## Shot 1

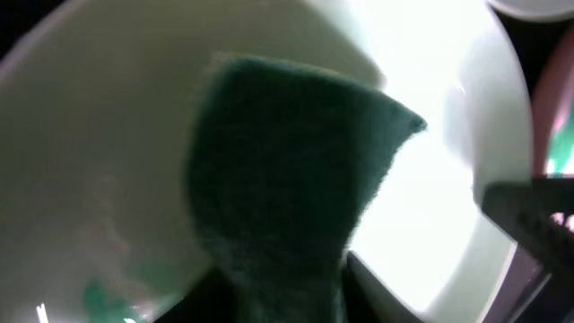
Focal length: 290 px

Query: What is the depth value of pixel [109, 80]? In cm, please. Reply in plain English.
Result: Close to 7.0 cm.
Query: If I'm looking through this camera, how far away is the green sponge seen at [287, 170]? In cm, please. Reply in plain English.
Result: Around 8.7 cm.
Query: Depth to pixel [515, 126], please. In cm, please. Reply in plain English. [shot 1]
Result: Estimated at 11.2 cm.
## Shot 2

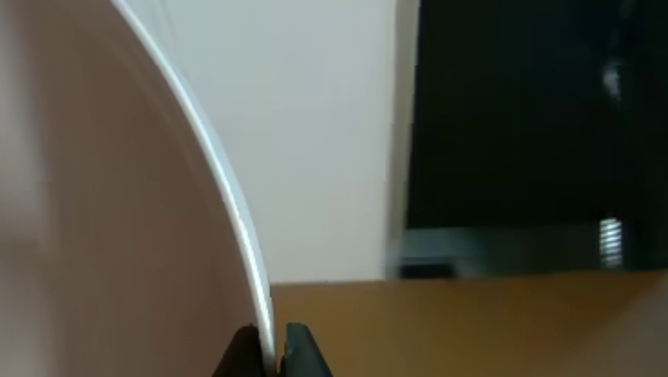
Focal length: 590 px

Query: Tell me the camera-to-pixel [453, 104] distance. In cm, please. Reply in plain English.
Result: I'd say 68.0 cm.
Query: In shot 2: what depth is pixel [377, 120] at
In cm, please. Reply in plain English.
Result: About 64.3 cm from the camera.
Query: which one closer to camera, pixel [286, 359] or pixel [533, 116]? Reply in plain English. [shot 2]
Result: Pixel [286, 359] is nearer.
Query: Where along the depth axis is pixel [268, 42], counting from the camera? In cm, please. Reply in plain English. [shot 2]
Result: Depth: 53.8 cm.
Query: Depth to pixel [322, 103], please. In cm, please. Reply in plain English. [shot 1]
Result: I'd say 8.7 cm.
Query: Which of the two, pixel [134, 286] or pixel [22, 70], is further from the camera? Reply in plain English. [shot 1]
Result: pixel [134, 286]
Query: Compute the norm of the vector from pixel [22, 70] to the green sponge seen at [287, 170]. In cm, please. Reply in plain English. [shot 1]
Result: Estimated: 6.6 cm.
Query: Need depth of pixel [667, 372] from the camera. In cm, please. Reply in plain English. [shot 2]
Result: Pixel [667, 372] sits about 78.1 cm away.
